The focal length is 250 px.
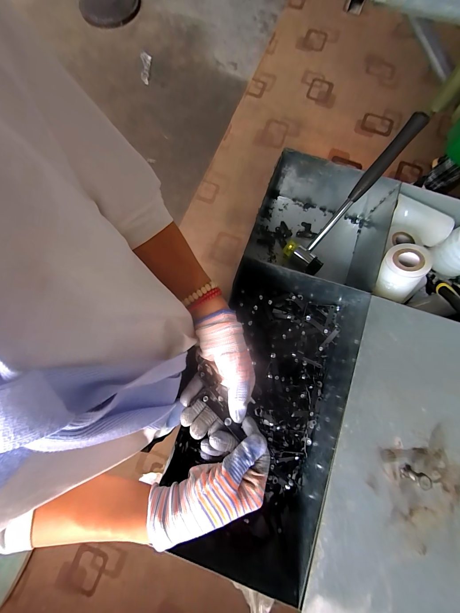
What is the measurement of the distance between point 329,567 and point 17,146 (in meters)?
0.485

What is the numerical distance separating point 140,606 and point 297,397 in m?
1.433

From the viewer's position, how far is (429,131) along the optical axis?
1.292 metres

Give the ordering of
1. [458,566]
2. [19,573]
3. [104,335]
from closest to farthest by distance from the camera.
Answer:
1. [104,335]
2. [458,566]
3. [19,573]

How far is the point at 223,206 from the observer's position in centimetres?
142.4

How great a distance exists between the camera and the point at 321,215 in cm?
52.4

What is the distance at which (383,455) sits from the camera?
0.319 meters

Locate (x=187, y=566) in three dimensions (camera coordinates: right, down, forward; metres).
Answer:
(-0.187, 1.147, 1.100)

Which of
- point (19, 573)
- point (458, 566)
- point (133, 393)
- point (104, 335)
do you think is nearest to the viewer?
point (104, 335)

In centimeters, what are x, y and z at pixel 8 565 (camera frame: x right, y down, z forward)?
(-94.2, 110.2, 105.8)

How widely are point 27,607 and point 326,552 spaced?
1.604 metres

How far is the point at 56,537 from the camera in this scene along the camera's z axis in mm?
245

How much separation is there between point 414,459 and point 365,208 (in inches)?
16.70

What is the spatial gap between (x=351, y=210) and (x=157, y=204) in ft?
1.305

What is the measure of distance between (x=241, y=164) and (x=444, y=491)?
1.615 meters

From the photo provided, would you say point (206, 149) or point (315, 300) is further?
point (206, 149)

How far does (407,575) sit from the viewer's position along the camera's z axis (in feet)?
0.967

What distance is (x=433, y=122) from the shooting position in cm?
124.0

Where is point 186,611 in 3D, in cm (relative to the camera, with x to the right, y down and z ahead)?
(-18.8, 131.4, 107.1)

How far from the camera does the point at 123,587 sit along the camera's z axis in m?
1.093

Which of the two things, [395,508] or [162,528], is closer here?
[162,528]

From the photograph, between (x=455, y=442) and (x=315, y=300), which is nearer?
(x=455, y=442)

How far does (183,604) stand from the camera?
1072 mm
